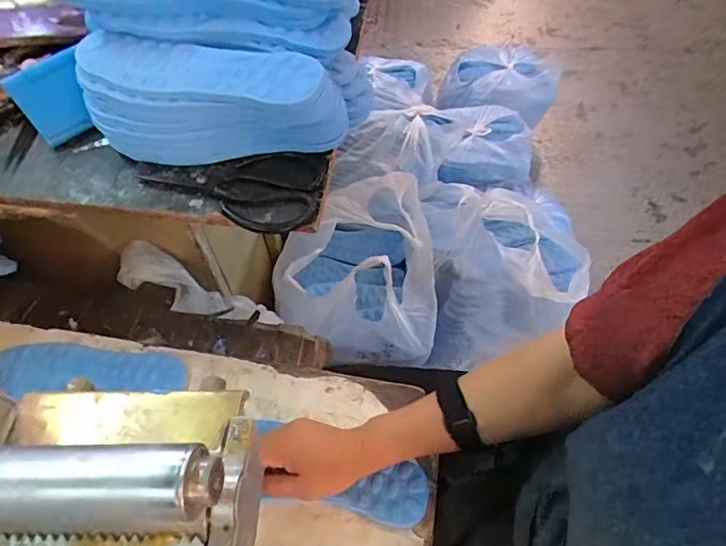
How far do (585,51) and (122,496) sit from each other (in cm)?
243.5

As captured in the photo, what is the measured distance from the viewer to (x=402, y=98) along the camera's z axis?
3.917ft

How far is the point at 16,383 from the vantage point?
0.529 meters

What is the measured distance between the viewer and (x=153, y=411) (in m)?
0.330

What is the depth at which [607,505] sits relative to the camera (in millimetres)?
279

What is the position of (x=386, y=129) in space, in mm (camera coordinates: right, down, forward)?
(53, -318, 1089)

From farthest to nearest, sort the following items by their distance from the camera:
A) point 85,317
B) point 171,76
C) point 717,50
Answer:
1. point 717,50
2. point 85,317
3. point 171,76

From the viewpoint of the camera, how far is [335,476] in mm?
454

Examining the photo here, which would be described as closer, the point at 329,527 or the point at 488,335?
the point at 329,527

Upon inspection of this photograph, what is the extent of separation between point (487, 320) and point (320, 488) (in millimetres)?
519

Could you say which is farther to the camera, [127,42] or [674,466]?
[127,42]

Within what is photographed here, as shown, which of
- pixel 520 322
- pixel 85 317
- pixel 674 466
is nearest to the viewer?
pixel 674 466

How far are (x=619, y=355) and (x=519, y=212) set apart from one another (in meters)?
0.698

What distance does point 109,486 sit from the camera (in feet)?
0.834

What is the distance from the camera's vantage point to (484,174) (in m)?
1.390

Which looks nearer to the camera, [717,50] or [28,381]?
[28,381]

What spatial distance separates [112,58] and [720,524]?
56.3cm

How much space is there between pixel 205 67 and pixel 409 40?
180.0cm

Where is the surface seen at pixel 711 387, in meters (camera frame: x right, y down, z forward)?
(0.170, 0.056, 0.238)

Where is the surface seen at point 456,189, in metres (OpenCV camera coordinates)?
(0.200, -0.179, 1.045)

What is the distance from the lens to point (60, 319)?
24.99 inches

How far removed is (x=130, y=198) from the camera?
485 mm

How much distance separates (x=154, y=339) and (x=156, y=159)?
22.1 centimetres
